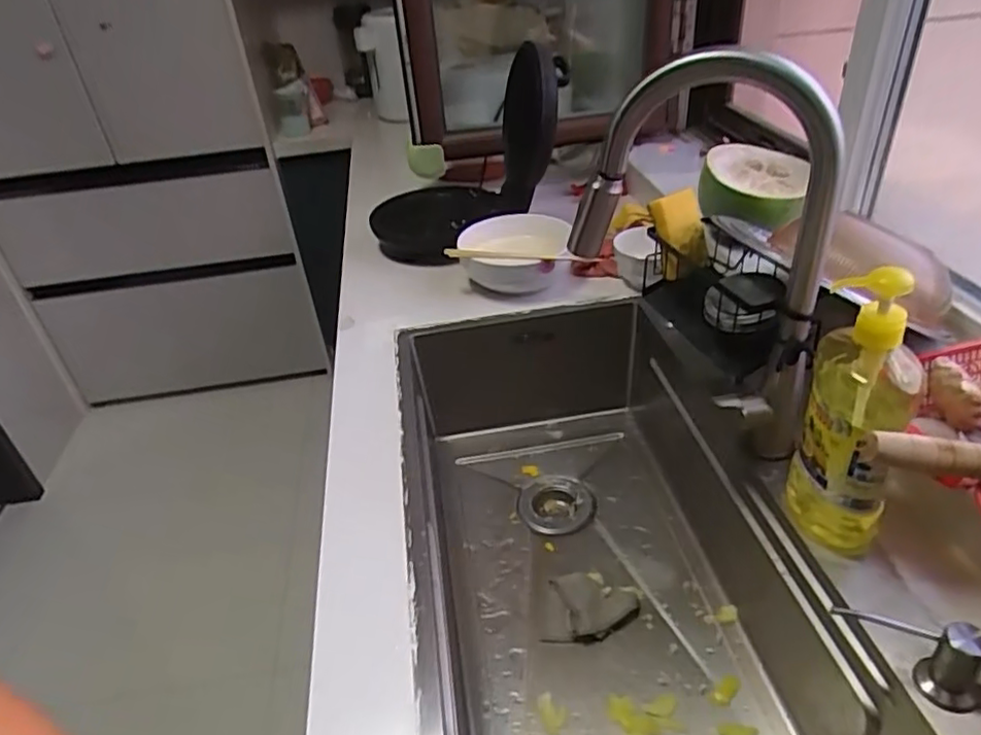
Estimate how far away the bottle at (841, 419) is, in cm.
58.2
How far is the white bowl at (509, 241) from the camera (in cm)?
111.9
